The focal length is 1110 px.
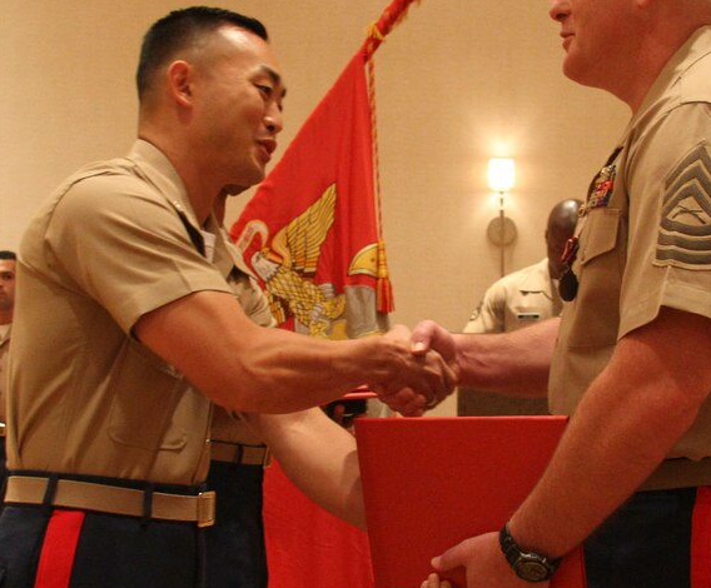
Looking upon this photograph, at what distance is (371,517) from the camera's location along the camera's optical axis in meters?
1.40

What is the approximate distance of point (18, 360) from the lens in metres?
1.55

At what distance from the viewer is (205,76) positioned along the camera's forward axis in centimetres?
182

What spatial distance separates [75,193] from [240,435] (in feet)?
2.16

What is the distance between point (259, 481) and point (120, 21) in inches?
149

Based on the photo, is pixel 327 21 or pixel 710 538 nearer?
pixel 710 538

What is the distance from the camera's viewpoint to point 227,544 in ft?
6.16

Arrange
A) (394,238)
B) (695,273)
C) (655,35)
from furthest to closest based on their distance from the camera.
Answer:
(394,238) > (655,35) > (695,273)

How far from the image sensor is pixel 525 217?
5056 mm

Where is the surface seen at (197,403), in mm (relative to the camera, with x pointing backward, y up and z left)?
(-1618, -160, 230)

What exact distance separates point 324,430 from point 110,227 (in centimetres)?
65

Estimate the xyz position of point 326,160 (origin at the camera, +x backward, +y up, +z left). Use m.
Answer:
(-3.23, 0.38, 0.08)

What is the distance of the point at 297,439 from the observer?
1.96 metres

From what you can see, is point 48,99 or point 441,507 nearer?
point 441,507

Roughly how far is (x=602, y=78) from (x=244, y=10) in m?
4.00

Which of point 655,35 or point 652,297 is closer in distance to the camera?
point 652,297

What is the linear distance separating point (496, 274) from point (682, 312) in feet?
12.7

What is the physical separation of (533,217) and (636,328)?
154 inches

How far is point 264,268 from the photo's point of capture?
3085 millimetres

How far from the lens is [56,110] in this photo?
534 cm

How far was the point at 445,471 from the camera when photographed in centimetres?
134

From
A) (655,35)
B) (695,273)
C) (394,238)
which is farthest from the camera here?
(394,238)

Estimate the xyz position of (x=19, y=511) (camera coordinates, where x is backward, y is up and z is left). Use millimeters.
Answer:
(-1518, -296, 457)
